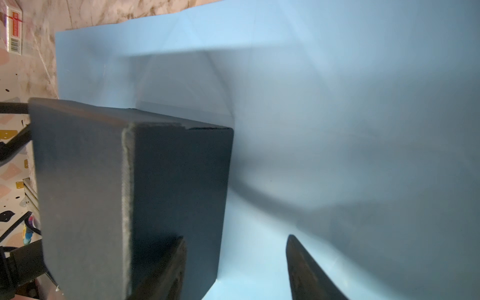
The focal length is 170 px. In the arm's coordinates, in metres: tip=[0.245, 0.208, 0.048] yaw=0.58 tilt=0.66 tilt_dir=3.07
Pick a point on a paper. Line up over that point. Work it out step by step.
Paper: pixel (342, 85)
Going straight down, the gripper lands at: (258, 219)
Gap right in the image: about 0.048 m
Gap up in the image: about 0.081 m
Image right, in the arm's axes = (cos(yaw), sin(yaw)) = (cos(0.58), sin(0.58)) = (0.836, 0.548)
Image up, in the arm's axes = (-sin(yaw), cos(yaw)) = (-0.548, 0.836)
Move = gap right * image right + gap up * image up = 0.048 * (0.836, 0.548) + 0.081 * (-0.548, 0.836) = (-0.004, 0.094) m
New position = tip + move = (0.245, 0.208) + (-0.004, 0.094) = (0.241, 0.302) m
Length of the move = sqrt((-0.004)^2 + 0.094^2) = 0.094 m
Lined up before the move (within 0.02 m)? 0.094 >= 0.02, so no
